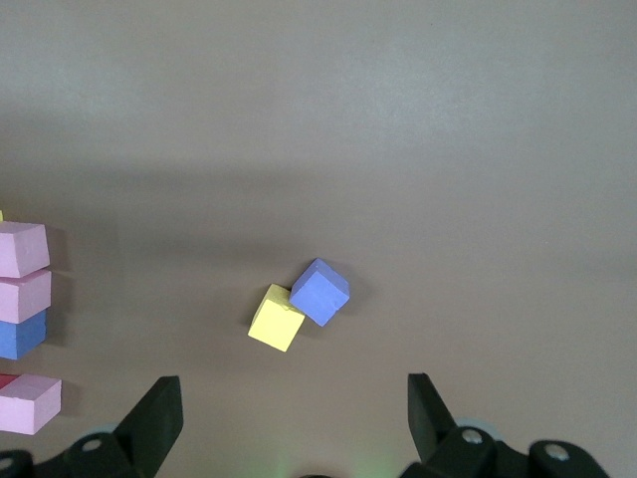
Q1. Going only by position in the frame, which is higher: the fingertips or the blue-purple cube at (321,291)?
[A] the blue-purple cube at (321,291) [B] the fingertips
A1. [A]

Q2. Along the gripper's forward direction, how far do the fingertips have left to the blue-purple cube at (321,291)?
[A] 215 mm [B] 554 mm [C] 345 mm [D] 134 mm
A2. [C]

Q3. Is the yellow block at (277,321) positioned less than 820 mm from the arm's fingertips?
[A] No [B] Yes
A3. [B]

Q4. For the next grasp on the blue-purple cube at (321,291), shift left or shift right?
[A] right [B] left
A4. [A]

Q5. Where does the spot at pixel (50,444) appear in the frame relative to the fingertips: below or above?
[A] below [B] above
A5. [A]

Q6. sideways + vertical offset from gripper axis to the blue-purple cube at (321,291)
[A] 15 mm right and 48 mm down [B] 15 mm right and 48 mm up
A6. [A]

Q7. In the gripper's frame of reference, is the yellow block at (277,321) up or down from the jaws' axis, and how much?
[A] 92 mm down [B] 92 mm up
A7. [A]

